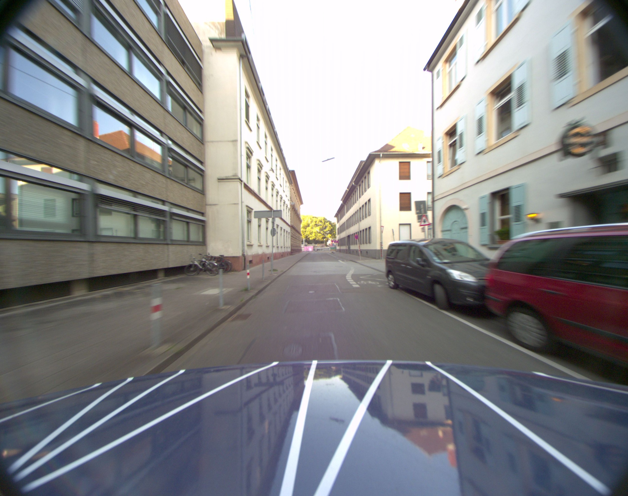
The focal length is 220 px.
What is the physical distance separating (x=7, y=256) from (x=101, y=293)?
280 centimetres

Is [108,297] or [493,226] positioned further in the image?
[493,226]

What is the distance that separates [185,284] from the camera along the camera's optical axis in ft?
31.9

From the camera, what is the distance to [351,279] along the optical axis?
37.0 feet

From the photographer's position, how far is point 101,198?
22.4ft

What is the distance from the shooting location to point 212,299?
23.1 feet

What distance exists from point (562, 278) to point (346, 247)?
47604mm

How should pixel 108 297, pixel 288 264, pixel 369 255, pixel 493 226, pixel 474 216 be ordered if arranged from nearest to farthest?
pixel 108 297, pixel 493 226, pixel 474 216, pixel 288 264, pixel 369 255

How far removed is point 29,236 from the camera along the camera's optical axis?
5.32m

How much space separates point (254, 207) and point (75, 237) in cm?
1163

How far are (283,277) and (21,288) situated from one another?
9328 millimetres

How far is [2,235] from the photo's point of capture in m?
4.76

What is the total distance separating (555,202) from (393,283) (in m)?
4.98

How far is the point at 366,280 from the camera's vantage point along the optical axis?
11107 mm

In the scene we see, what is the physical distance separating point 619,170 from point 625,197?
991mm

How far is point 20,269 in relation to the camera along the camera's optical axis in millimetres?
5047

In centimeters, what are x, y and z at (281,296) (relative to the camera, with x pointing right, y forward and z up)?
(-122, 787, -163)

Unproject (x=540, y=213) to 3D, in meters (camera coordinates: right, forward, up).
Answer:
(6.75, 6.62, 1.10)

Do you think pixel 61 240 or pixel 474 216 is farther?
pixel 474 216

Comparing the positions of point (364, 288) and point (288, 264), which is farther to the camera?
point (288, 264)

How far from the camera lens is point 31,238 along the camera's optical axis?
524 cm

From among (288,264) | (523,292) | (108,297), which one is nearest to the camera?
(523,292)

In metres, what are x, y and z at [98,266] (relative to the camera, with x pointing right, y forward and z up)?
(-6.72, 6.85, -0.49)
